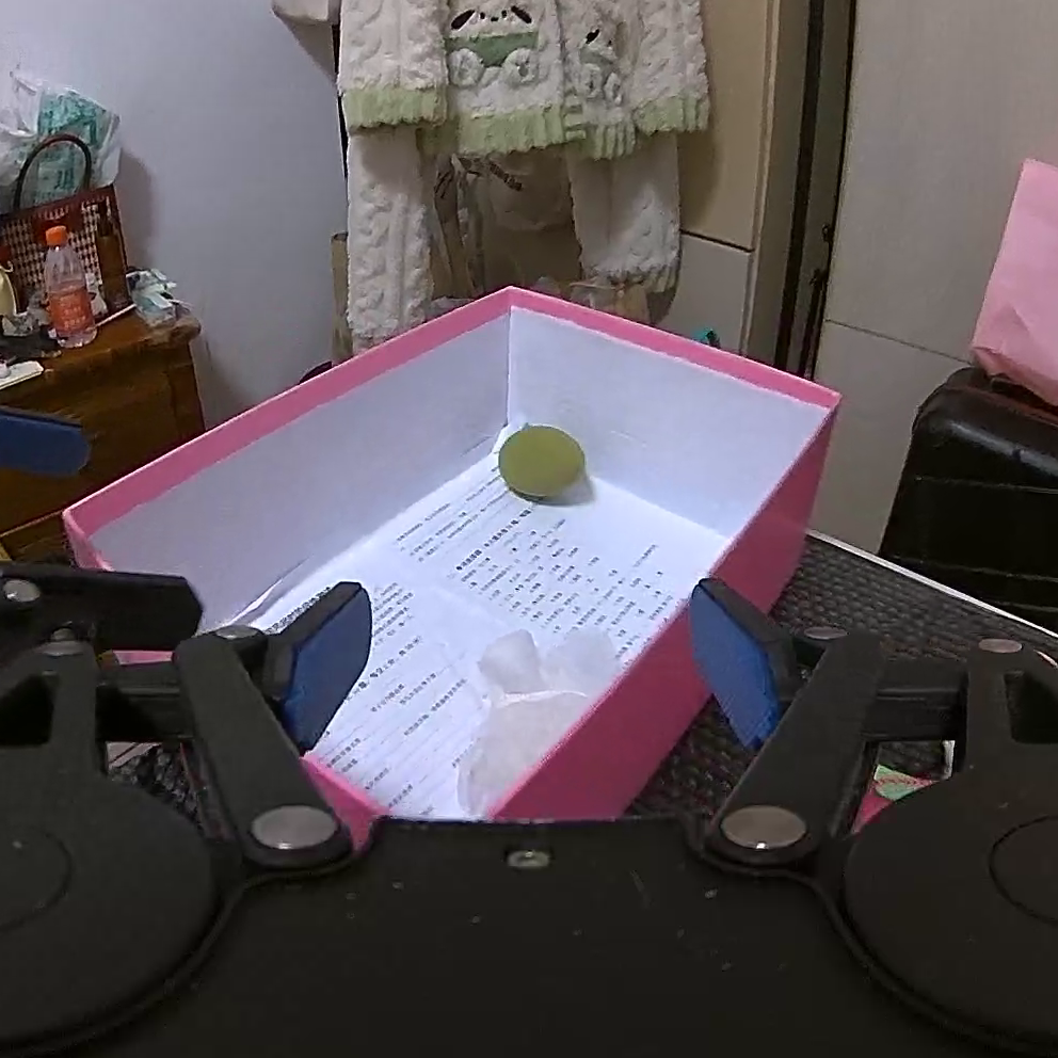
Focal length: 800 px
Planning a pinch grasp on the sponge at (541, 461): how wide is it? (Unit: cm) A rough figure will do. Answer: 5 cm.
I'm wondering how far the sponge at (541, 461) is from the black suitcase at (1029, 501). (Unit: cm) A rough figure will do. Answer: 65 cm.
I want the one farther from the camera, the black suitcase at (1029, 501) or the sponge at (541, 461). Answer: The black suitcase.
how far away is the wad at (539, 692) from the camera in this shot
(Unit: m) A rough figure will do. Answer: 0.30 m.
